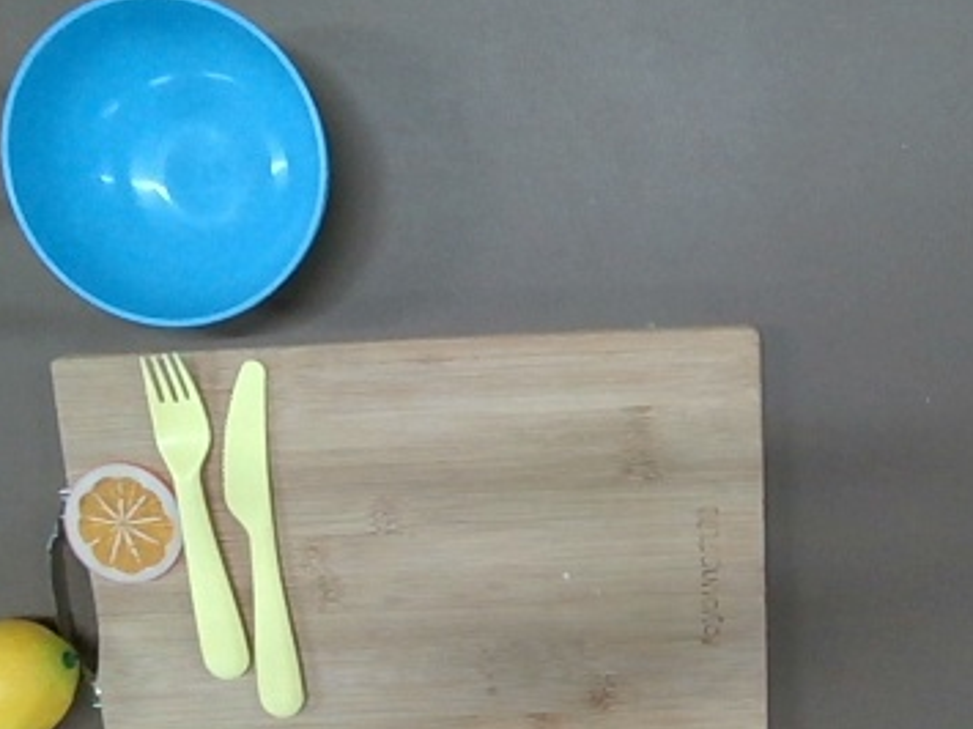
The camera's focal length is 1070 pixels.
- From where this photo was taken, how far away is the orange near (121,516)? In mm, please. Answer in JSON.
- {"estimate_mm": 499}
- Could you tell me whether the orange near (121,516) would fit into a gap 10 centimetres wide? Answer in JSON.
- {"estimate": true}
